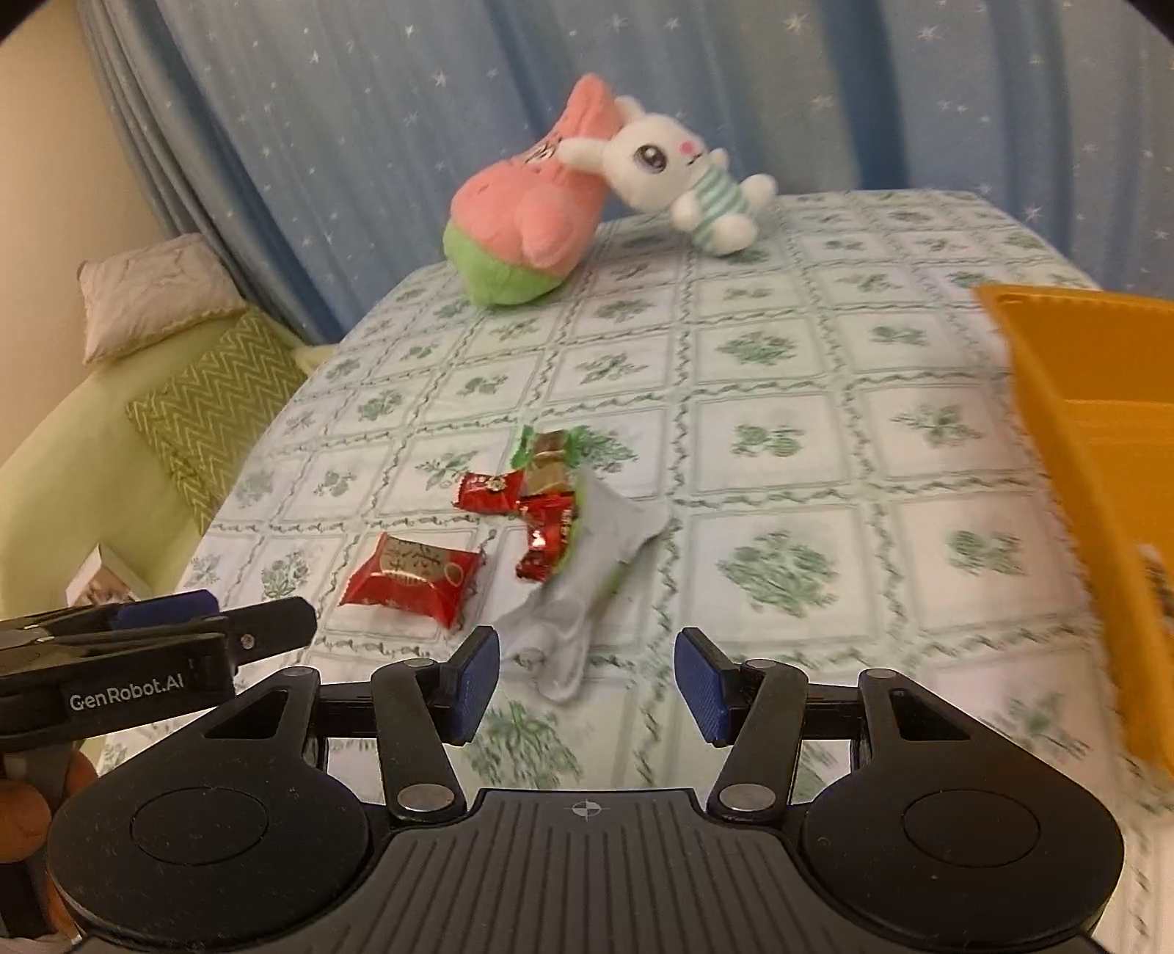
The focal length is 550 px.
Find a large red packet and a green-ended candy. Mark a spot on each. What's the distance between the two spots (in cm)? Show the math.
Large red packet: at (412, 577), depth ≈ 24.7 cm
Green-ended candy: at (549, 459), depth ≈ 30.6 cm
Difference in the image plane ≈ 8.5 cm
Depth difference = 30.6 - 24.7 = 5.9 cm
Straight-line distance = sqrt(difference in the image plane^2 + depth difference^2) = sqrt(8.5^2 + 5.9^2) = 10.3 cm
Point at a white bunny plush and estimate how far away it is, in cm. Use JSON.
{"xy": [675, 181], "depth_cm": 40.5}
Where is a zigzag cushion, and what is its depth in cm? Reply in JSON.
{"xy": [213, 397], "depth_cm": 95.5}
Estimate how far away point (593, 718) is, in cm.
20.5
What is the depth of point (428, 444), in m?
0.37
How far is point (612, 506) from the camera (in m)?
0.27
